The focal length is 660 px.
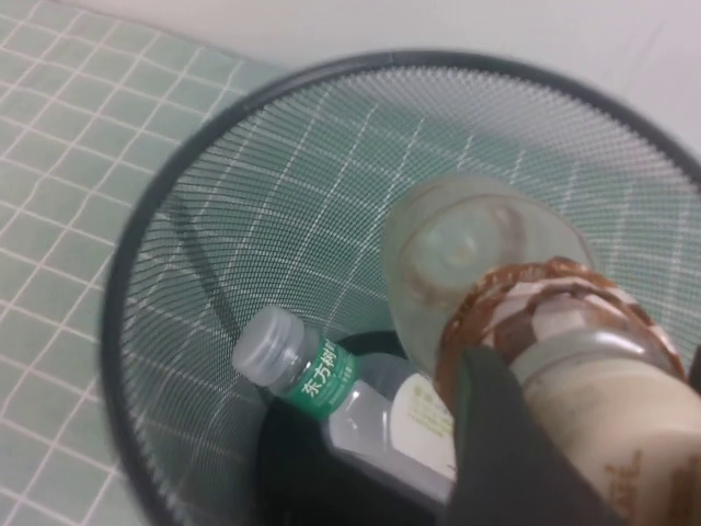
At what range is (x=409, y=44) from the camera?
21.74 inches

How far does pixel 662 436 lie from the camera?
7.9 cm

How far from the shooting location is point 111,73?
73.2 cm

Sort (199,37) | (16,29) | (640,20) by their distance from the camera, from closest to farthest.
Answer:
(640,20)
(199,37)
(16,29)

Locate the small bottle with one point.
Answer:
[471, 252]

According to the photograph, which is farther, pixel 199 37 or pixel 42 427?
pixel 199 37

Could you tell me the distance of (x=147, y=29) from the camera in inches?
30.48

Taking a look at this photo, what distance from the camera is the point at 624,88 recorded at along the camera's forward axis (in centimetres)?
50.0

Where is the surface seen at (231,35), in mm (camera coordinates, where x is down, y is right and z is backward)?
(-232, -112, -641)

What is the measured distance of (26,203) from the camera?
651 millimetres

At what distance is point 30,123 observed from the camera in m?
0.708

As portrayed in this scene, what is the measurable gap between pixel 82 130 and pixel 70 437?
0.321m

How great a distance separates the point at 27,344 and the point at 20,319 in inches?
1.23

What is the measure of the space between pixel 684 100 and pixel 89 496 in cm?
54.0

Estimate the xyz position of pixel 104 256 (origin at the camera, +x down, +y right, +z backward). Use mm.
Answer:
(-19, -234, -641)

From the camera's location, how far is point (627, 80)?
1.619ft

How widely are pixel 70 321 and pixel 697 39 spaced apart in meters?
0.556
